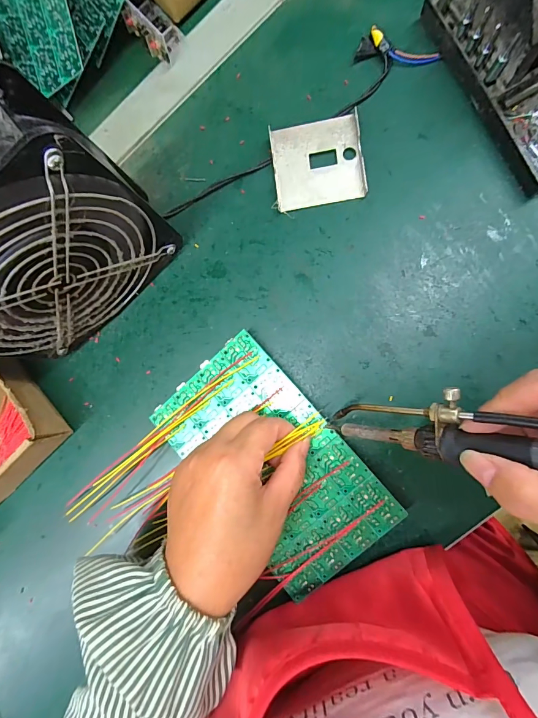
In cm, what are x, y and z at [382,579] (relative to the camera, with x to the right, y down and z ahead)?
(7.6, 14.7, 24.5)

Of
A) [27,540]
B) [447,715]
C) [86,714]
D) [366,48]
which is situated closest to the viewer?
[447,715]

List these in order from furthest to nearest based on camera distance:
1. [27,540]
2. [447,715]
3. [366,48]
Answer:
[27,540]
[366,48]
[447,715]

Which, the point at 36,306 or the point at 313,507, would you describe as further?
the point at 313,507

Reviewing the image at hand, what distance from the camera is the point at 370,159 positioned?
0.283 m

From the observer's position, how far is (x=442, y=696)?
0.191 meters

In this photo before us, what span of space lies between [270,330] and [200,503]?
5.51 inches

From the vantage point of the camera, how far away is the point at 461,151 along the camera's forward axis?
0.273m

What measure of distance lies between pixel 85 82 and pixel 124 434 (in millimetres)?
319

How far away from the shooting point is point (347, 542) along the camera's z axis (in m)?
0.259

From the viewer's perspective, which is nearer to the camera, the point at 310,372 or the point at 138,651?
the point at 138,651

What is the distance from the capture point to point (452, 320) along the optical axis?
26.7 cm

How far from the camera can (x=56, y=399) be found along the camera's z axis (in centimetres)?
32.1

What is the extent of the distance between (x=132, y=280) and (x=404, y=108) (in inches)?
9.82

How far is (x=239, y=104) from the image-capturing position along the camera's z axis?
0.305 metres

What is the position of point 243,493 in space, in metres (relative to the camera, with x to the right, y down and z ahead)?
(-0.014, 0.074, 0.202)

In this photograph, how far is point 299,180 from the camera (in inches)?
11.33

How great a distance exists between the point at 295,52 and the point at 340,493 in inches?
13.84

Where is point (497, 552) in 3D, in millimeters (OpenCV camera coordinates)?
(203, 171, 324)

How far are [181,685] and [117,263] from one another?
0.253 metres

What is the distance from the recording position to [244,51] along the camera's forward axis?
0.309 metres

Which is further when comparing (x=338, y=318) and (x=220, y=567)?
(x=338, y=318)

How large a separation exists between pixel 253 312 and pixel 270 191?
0.098 metres
